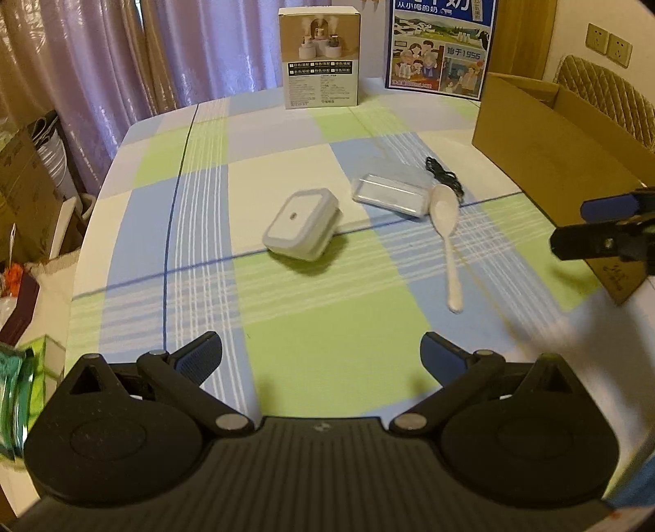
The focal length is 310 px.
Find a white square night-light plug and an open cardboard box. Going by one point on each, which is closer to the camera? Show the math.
White square night-light plug: at (302, 223), depth ≈ 25.0 cm
Open cardboard box: at (545, 152), depth ≈ 29.0 cm
Compare the depths: 25.0 < 29.0
Answer: white square night-light plug
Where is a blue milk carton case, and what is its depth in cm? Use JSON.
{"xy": [440, 45], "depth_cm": 47.4}
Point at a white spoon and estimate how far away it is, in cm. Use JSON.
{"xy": [447, 229], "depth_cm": 30.5}
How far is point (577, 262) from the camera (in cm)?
27.6
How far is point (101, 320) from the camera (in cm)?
23.5
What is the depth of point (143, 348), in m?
0.221
